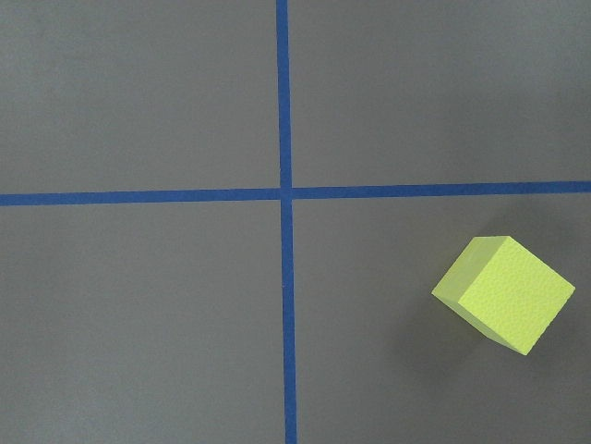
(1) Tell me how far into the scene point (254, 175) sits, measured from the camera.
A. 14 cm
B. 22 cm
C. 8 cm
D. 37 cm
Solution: D.
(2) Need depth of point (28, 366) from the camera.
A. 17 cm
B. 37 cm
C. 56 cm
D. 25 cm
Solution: B.
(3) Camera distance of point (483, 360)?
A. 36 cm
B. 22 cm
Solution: A.
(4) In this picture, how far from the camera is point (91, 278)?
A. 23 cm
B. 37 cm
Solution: B.
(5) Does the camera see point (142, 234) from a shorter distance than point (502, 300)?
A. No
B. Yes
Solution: A.
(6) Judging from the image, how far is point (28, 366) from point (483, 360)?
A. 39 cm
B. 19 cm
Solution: A.
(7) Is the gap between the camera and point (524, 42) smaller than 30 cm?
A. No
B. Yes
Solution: A.
